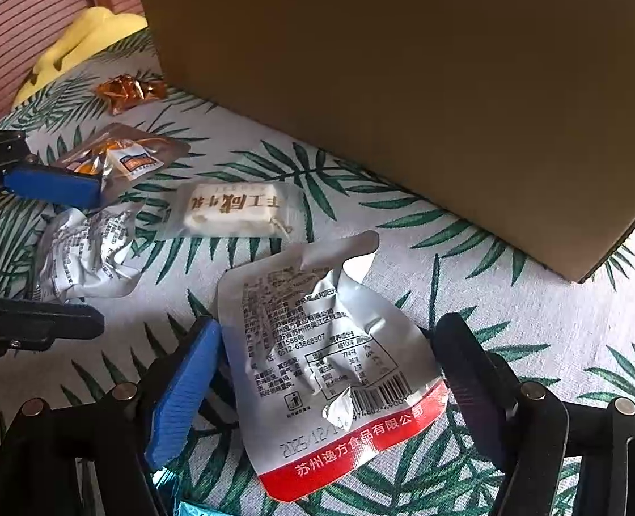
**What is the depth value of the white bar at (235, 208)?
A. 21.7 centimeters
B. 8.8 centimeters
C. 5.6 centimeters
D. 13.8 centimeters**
D.

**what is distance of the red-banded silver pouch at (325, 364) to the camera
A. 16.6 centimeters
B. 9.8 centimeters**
B.

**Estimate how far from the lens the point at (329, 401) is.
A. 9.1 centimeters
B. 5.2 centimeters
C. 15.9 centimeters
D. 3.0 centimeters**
A.

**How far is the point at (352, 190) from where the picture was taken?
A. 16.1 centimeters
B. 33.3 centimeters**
A.

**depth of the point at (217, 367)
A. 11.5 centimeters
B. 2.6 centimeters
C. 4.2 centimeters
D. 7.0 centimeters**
A.

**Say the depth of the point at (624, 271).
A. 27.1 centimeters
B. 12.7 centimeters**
B.

